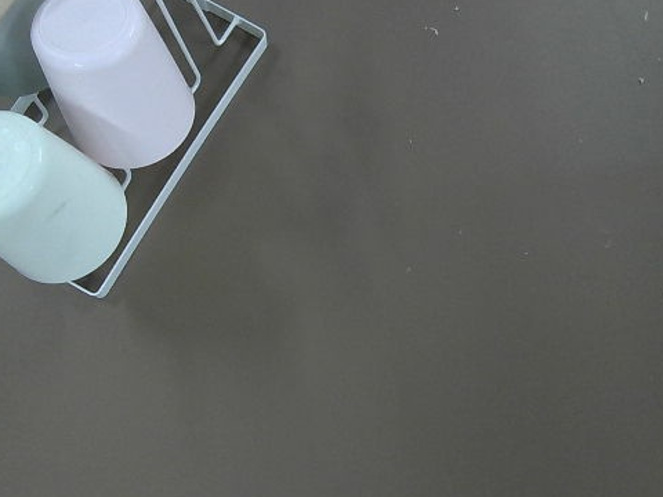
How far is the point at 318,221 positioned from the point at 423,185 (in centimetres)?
8.0

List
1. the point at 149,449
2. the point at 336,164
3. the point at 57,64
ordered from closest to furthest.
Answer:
the point at 57,64 < the point at 149,449 < the point at 336,164

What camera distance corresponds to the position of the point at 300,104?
47.6 centimetres

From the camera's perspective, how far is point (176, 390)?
43.1 centimetres

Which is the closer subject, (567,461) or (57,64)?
(57,64)

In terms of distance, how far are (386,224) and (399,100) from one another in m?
0.096

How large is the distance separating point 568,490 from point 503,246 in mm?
166

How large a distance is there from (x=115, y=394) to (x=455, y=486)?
0.232m

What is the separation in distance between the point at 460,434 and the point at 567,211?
174 millimetres

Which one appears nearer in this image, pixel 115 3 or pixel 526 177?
pixel 115 3

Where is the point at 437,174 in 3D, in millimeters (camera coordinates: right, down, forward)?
(77, -54, 467)

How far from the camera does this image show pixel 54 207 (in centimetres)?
31.1

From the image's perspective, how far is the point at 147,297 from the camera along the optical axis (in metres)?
0.444

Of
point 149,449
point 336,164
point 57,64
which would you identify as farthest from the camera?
point 336,164

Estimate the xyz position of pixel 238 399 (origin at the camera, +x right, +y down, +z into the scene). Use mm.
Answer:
(-62, 101, 431)

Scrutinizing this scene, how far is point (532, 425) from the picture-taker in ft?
1.418

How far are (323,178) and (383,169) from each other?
44 millimetres

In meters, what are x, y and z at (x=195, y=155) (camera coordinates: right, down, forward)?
(-0.099, -0.068, 0.466)

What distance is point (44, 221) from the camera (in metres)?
0.312

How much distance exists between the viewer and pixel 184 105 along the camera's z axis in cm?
37.4

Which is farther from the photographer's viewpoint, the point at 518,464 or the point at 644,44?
the point at 644,44

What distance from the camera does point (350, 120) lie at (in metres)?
0.474

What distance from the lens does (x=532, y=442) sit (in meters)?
0.430
